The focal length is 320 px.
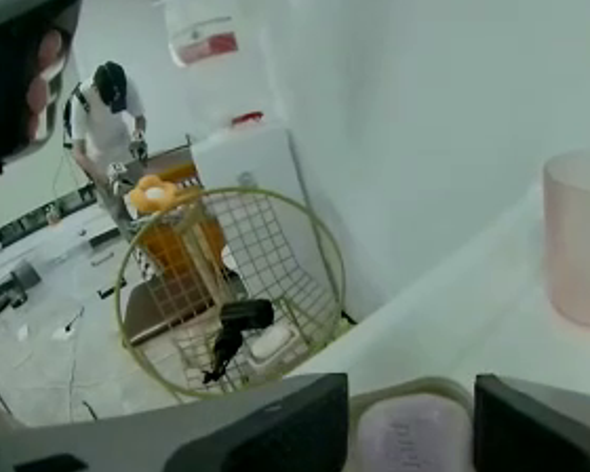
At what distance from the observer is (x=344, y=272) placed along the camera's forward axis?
1042mm

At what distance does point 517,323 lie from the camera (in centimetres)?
16.7

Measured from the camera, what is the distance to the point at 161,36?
297.3 centimetres

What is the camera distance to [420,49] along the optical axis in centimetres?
38.6

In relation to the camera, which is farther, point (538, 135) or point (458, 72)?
point (458, 72)

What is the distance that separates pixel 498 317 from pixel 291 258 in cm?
94.7

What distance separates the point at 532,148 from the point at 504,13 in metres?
0.160

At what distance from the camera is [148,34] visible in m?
2.976

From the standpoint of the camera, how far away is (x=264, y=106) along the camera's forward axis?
3.377 ft

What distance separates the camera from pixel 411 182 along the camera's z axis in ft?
1.726

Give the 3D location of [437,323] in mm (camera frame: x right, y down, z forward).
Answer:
(86, 57, 182)

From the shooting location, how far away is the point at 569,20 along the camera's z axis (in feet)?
0.601

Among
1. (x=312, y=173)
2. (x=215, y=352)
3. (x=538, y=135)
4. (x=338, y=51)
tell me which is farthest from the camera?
(x=312, y=173)

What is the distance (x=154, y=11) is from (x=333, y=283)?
132.70 inches

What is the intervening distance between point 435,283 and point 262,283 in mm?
942

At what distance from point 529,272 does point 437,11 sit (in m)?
0.354

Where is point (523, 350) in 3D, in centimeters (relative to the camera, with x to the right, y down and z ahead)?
(12.9, 7.2, 14.9)

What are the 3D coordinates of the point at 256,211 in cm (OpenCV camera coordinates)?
(-12.3, -7.5, 104.0)

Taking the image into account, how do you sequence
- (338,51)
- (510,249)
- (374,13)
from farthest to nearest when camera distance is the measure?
(338,51)
(374,13)
(510,249)

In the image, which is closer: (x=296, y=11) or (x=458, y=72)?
(x=458, y=72)

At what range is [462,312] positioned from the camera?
0.604 ft

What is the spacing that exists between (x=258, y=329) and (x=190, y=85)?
752 millimetres
